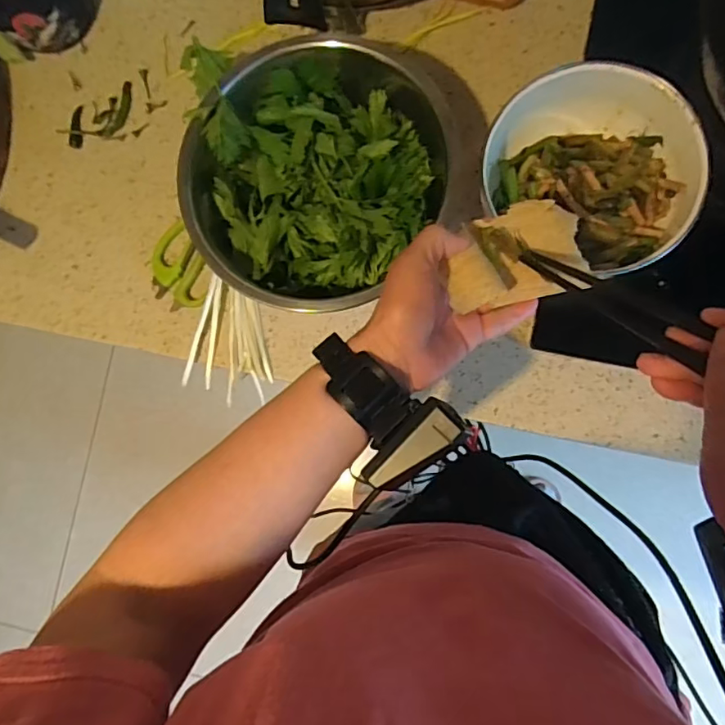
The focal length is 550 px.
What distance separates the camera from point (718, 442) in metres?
0.25

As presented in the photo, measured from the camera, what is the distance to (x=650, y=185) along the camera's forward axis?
48.0cm

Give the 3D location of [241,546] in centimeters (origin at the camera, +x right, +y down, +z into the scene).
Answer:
(-6.9, 10.6, 31.4)

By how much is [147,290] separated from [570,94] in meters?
0.45

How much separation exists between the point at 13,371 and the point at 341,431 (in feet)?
4.63

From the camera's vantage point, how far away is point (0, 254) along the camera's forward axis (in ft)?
1.86

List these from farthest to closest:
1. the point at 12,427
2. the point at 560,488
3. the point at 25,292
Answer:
the point at 12,427, the point at 560,488, the point at 25,292

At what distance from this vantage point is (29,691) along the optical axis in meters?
0.23

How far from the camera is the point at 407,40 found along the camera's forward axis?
55.5 centimetres

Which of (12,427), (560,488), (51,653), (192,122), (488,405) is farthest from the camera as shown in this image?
(12,427)

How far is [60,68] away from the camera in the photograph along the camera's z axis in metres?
0.59

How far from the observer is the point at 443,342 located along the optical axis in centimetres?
37.2

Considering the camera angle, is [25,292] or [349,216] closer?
[349,216]

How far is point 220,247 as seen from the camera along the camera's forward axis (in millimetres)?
490

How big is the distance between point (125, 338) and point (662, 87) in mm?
538

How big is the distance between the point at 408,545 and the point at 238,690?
0.592 ft

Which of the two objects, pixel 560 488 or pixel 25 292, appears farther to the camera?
pixel 560 488

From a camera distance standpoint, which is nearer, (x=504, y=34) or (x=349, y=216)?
(x=349, y=216)

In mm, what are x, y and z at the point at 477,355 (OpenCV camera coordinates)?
(110, -7, 521)

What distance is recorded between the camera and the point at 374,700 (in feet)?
0.74

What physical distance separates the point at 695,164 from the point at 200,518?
1.513ft

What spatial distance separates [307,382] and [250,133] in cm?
25.7

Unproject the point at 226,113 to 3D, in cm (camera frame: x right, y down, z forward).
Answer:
(-11.5, -21.0, 46.0)
